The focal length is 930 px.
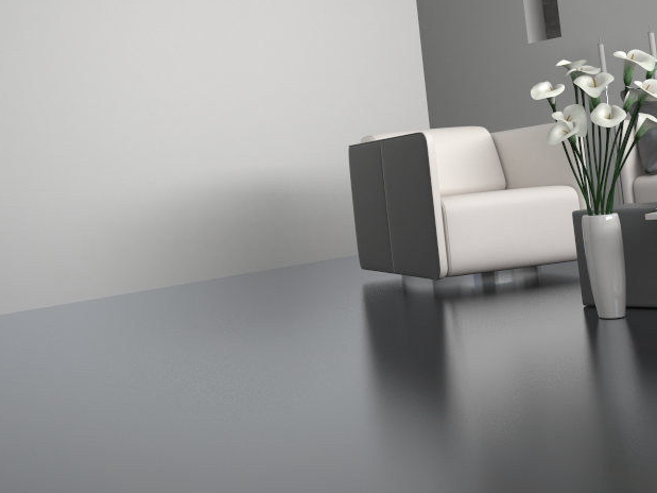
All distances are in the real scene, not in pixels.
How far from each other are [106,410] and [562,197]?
245 cm

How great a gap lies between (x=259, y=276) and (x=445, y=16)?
13.2ft

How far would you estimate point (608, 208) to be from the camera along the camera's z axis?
289 centimetres

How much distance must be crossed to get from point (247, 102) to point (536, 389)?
3796mm

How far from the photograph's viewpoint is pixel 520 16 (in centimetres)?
776

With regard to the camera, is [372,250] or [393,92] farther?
[393,92]

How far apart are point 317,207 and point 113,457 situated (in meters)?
4.23

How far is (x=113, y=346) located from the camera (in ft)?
10.5

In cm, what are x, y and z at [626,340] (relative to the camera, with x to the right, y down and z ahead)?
(78, 24, 257)

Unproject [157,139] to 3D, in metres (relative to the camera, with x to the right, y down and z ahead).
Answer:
(-0.95, -0.59, 5.14)

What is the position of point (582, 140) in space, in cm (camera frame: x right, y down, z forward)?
(110, -46, 410)

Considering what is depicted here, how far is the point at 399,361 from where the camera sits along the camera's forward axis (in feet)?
8.34

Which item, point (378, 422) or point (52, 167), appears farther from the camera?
point (52, 167)

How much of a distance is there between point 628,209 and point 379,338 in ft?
2.97

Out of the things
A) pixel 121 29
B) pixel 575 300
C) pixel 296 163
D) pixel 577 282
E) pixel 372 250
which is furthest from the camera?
pixel 296 163

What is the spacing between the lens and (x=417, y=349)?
270cm

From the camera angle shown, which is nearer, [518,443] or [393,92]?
[518,443]

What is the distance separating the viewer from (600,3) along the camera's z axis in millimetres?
7253

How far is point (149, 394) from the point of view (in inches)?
93.9

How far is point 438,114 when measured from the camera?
8.49 metres

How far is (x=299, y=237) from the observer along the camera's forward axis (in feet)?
19.3

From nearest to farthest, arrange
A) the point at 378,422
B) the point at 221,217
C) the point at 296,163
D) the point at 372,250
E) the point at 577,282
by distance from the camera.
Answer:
the point at 378,422 < the point at 577,282 < the point at 372,250 < the point at 221,217 < the point at 296,163

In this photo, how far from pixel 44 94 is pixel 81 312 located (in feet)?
3.87
